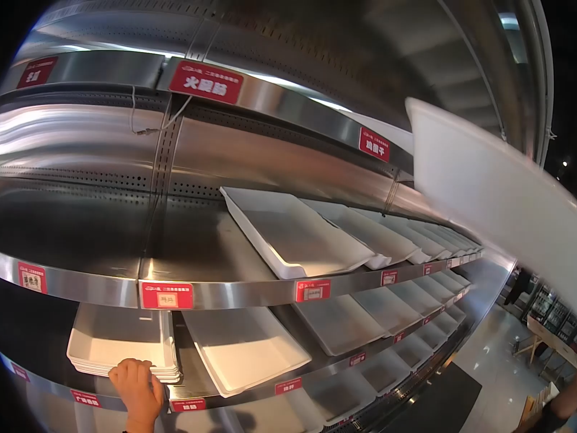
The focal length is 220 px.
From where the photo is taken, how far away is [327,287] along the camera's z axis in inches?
16.31

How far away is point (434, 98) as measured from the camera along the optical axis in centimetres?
92.1

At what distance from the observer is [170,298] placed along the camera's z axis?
0.273 m

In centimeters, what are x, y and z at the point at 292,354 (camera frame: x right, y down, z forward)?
(0.3, 37.6, 52.4)

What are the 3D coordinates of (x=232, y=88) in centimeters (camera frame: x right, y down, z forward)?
(-6.5, -14.0, 21.1)

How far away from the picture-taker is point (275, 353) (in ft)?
1.716

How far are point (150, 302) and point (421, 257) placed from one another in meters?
0.749

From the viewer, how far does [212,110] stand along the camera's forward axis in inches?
23.32

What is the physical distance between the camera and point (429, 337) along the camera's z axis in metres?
1.177

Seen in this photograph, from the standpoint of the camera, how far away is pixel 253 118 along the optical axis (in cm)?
65.8

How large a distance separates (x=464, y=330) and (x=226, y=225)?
2.014m

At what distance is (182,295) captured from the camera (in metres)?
0.282

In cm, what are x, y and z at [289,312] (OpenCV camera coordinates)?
(-0.4, 35.4, 77.3)

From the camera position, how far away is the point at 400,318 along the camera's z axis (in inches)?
31.36

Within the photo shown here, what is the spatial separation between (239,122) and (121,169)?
0.398 metres
